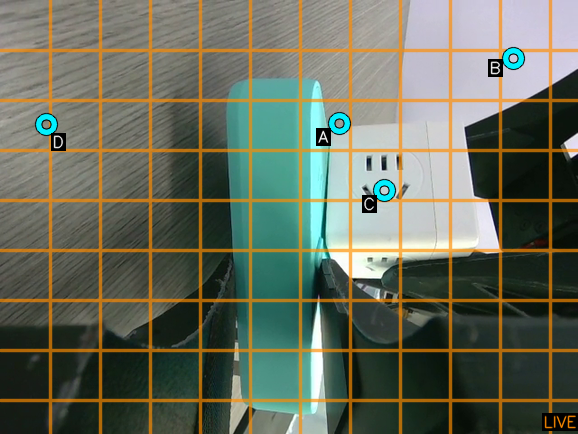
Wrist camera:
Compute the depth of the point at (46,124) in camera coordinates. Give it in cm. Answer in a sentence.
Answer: By my estimate, the point at (46,124) is 9.1 cm from the camera.
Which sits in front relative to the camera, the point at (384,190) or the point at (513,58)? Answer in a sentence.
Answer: The nearer to the camera, of the point at (384,190) and the point at (513,58), is the point at (384,190).
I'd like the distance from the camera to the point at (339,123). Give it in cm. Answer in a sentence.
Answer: From where the picture was taken, the point at (339,123) is about 31.6 cm away.
